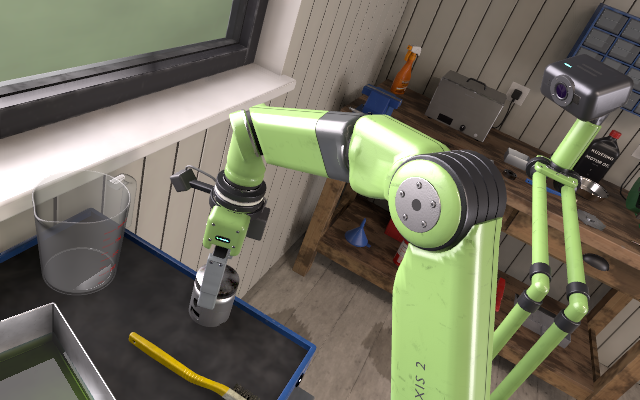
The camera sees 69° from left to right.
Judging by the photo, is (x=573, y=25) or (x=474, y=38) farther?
(x=474, y=38)

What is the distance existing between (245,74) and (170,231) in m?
0.439

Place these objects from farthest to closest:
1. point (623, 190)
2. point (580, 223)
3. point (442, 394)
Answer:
point (623, 190)
point (580, 223)
point (442, 394)

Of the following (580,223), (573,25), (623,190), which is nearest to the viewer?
(580,223)

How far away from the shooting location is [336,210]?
7.917ft

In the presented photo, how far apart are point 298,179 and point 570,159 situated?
1337 millimetres

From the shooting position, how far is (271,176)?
1.612 metres

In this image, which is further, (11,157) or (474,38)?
(474,38)

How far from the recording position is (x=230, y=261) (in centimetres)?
166.0

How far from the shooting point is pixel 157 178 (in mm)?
972

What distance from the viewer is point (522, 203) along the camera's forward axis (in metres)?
1.649

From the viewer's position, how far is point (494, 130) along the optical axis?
2157 mm

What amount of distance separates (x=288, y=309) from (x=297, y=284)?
6.72 inches

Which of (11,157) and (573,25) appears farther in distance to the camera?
(573,25)

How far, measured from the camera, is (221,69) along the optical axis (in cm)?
115.2

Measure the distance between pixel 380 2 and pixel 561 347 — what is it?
1.650m

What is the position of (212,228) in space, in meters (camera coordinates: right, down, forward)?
(-0.129, 0.034, 0.564)

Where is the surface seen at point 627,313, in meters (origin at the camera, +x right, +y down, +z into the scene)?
(1.497, 0.553, 2.280)

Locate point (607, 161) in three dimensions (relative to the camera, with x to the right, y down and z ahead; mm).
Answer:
(1181, -158, 1923)

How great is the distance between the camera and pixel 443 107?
195.2 cm

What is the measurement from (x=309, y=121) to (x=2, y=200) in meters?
0.438

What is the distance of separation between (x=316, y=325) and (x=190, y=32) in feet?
8.935

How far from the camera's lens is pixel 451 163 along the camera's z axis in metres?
0.325
